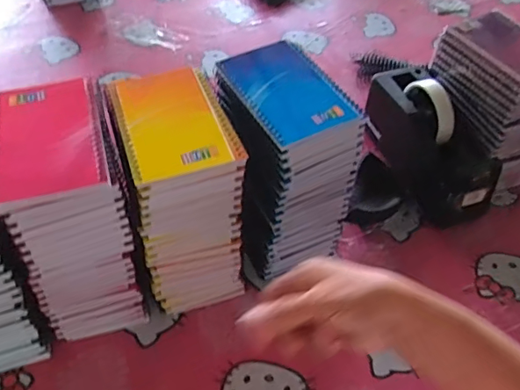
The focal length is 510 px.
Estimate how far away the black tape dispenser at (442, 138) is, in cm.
64.3
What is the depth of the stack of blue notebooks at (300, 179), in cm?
54.5
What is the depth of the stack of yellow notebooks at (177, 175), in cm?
51.3
